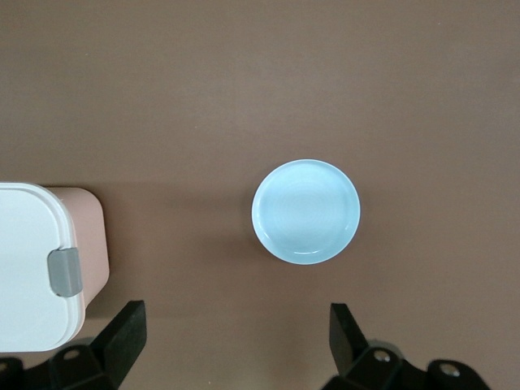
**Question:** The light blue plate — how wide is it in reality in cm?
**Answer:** 18.3

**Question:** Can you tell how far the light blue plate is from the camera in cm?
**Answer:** 55.2

